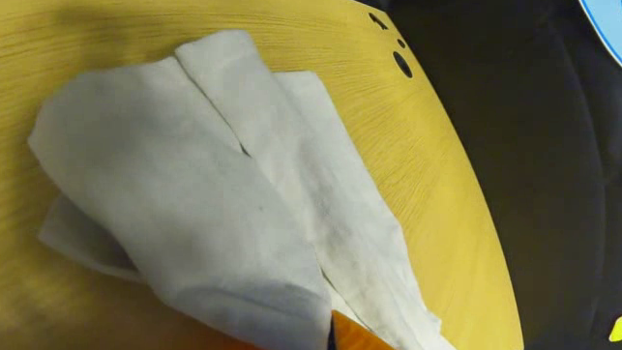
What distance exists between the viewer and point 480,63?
50.1cm

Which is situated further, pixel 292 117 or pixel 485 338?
pixel 485 338

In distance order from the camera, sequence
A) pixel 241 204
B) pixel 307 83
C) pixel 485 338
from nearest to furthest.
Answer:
pixel 241 204 → pixel 307 83 → pixel 485 338

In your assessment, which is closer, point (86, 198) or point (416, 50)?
point (86, 198)

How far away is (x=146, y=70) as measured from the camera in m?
0.129

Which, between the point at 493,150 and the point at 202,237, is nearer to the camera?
the point at 202,237

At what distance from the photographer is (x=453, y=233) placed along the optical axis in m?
0.394

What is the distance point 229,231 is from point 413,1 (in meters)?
0.652

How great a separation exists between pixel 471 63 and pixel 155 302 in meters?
0.638

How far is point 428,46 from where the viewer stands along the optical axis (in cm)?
56.9

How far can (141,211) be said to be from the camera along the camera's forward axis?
10.7cm

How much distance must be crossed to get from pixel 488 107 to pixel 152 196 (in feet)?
2.023

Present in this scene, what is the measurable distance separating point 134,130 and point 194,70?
0.058 m

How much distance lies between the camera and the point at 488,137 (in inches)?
22.20

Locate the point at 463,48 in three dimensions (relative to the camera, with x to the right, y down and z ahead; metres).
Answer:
(0.300, -0.285, 0.511)

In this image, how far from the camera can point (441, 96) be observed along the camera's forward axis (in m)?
0.604

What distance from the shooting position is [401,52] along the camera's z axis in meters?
0.532

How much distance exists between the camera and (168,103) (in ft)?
0.437

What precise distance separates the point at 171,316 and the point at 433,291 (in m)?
0.280

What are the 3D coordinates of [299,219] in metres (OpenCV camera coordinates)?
(-0.006, 0.028, 0.168)

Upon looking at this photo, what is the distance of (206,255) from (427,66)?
638 mm

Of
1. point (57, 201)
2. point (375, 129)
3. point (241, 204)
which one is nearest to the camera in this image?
point (57, 201)

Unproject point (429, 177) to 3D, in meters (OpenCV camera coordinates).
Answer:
(0.158, 0.003, 0.391)
